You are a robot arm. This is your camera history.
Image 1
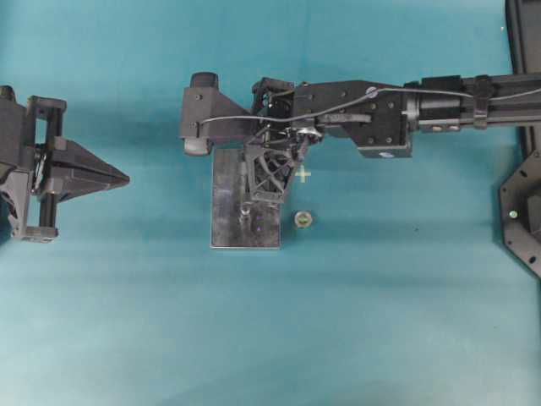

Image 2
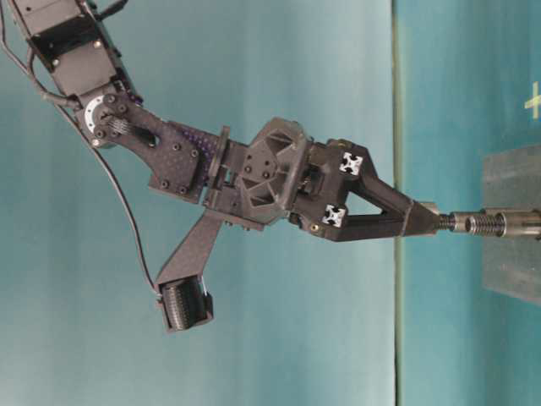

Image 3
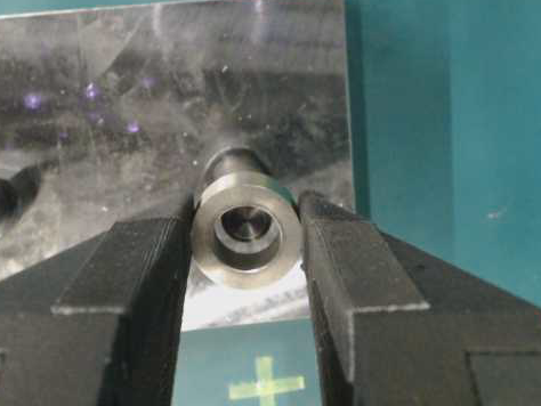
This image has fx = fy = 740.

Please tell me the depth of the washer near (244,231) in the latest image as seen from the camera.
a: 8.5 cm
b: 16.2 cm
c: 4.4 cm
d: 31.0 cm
b
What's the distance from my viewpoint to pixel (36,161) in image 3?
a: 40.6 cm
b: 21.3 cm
b
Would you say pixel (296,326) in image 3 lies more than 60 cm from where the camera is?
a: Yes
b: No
b
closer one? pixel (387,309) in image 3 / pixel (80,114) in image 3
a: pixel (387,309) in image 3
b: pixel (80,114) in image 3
a
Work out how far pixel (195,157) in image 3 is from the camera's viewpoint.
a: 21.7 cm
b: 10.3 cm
a
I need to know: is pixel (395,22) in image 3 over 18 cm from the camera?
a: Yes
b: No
a
